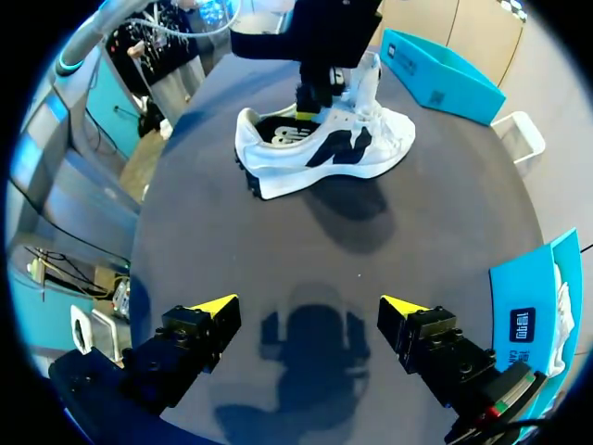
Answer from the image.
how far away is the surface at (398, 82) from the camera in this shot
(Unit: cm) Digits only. 41.3
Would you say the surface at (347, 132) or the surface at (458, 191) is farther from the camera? surface at (458, 191)
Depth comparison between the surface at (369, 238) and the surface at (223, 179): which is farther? surface at (223, 179)
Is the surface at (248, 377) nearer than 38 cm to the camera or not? Yes
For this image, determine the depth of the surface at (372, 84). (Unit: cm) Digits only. 16.4
